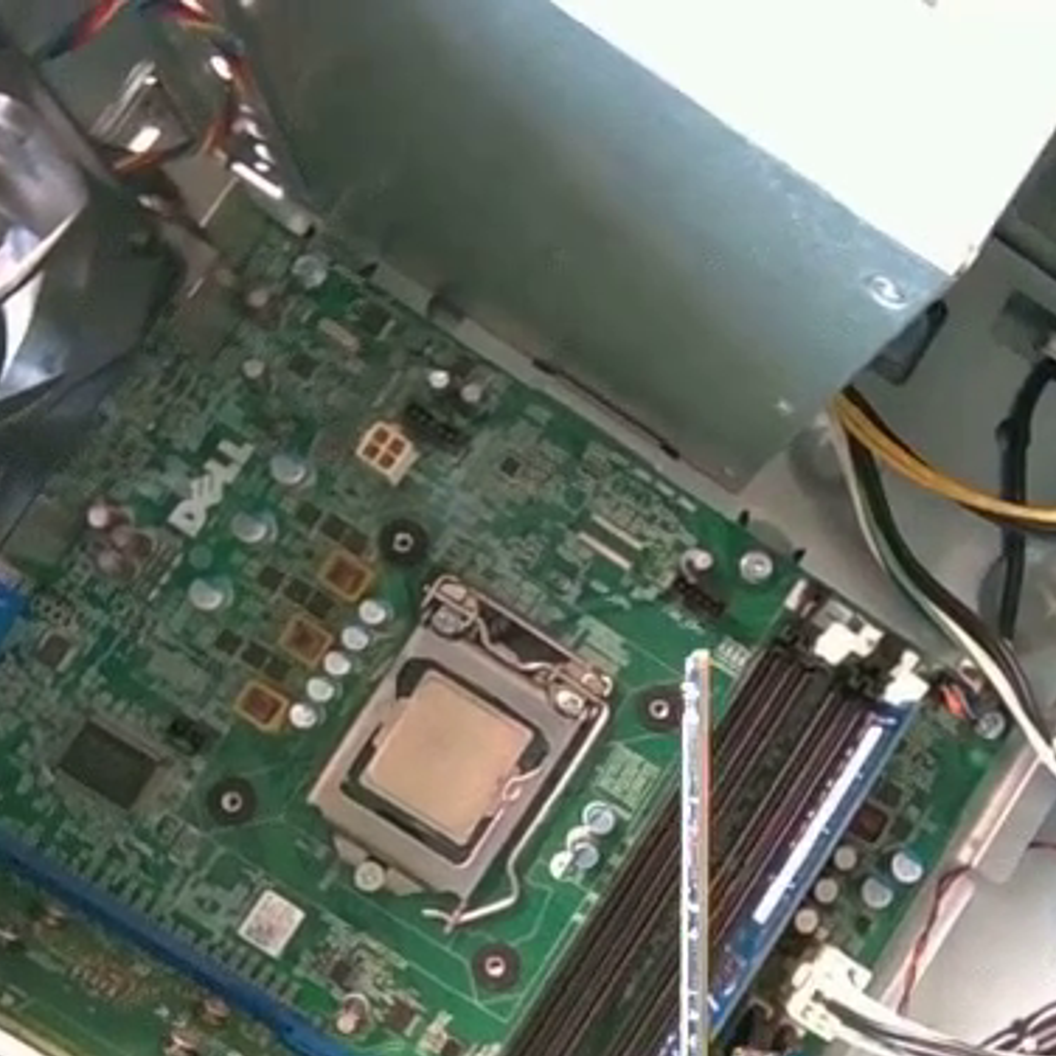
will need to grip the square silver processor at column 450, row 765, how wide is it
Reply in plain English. I'd say 49 millimeters.
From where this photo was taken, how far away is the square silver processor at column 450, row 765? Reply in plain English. The square silver processor at column 450, row 765 sits about 268 millimeters away.
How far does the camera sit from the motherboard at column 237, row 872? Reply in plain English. It's roughly 269 millimeters from the lens.
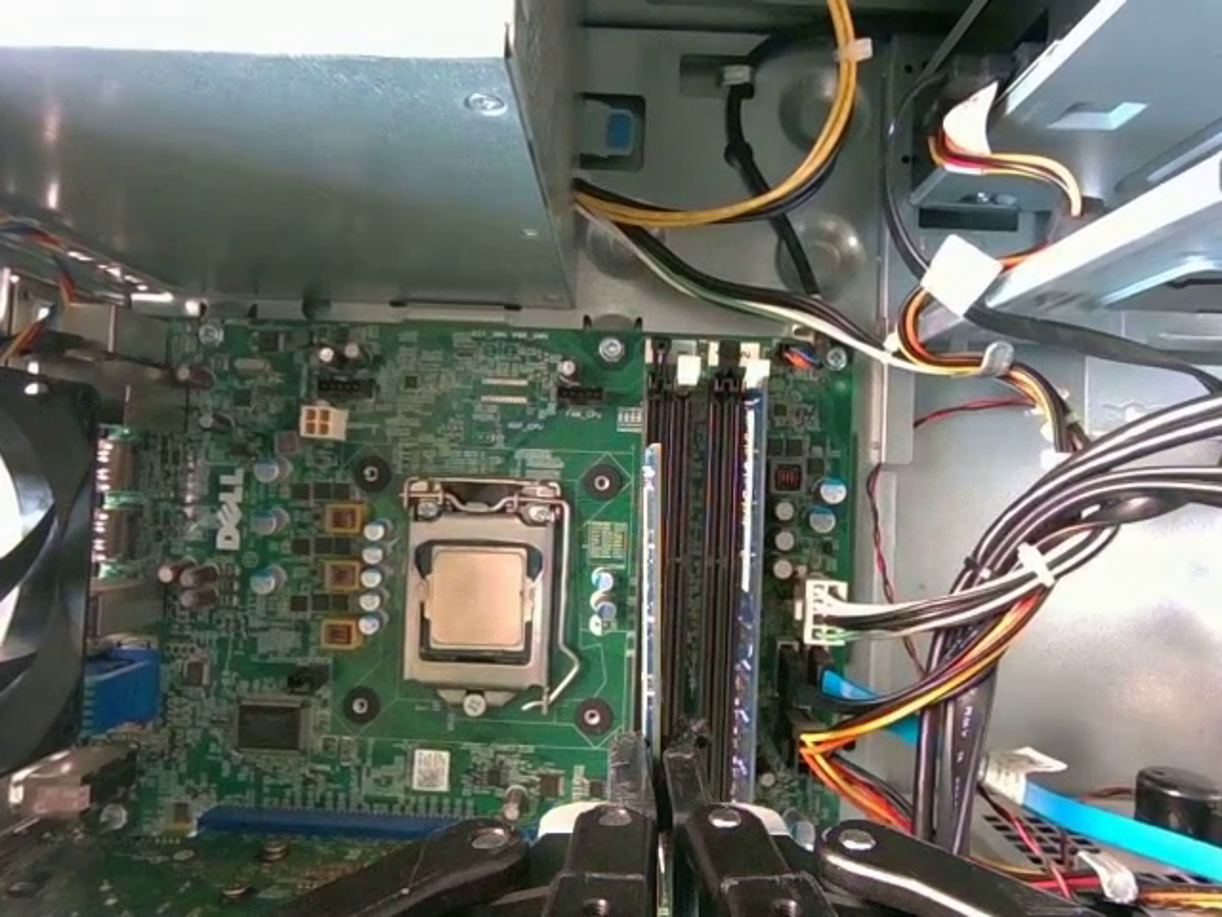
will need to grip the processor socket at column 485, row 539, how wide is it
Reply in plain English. I'd say 50 millimeters.
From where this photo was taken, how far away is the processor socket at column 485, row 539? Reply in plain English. The processor socket at column 485, row 539 sits about 241 millimeters away.
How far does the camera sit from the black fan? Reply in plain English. It's roughly 184 millimeters from the lens.
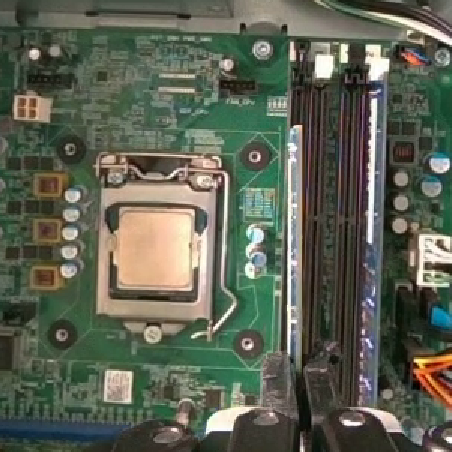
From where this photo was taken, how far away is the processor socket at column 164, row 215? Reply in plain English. The processor socket at column 164, row 215 sits about 236 millimeters away.
